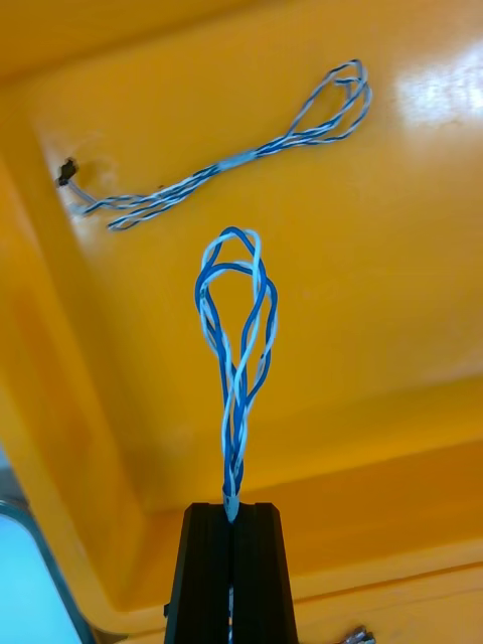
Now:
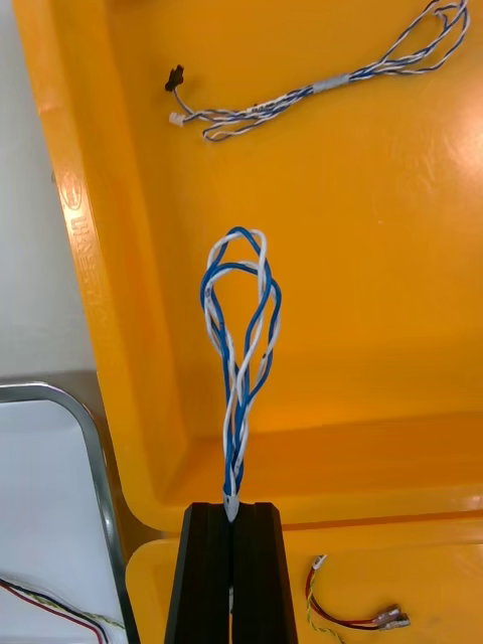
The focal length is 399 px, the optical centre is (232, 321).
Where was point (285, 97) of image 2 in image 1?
[190, 178]
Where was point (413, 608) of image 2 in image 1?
[377, 627]
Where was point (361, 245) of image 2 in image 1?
[289, 318]
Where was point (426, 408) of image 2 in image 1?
[369, 458]
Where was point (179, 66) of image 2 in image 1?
[70, 160]
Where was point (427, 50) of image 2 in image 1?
[332, 123]
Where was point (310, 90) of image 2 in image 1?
[216, 169]
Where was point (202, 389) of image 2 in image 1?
[151, 470]
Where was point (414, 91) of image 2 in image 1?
[324, 161]
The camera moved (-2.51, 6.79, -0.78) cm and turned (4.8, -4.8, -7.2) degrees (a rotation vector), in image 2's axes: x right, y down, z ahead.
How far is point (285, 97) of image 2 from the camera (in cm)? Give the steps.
Match in image 1: (190, 178)
Lens distortion: small
Without the rotation = (190, 178) rotated by (-4.8, 4.8, 7.2) degrees = (240, 213)
Shift in y = 213 − 97 = 116 px
Pixels from centre = 213 − 321 = -108 px
Depth = (focal length × move down − pixels from centre × move ahead) ÷ shift = (399 × 6.79 − (-108) × (-0.78)) ÷ 116 = (2709.21 − 84.24) ÷ 116 = 2624.97 ÷ 116 = 22.6 cm
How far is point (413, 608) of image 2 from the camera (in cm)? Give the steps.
Match in image 1: (377, 627)
Lens distortion: small
Without the rotation = (377, 627) rotated by (-4.8, 4.8, 7.2) degrees = (382, 716)
Shift in y = 716 − 608 = 108 px
Pixels from centre = 716 − 321 = 395 px
Depth = (focal length × move down − pixels from centre × move ahead) ÷ shift = (399 × 6.79 − 395 × (-0.78)) ÷ 108 = (2709.21 − (-308.1)) ÷ 108 = 3017.31 ÷ 108 = 27.9 cm
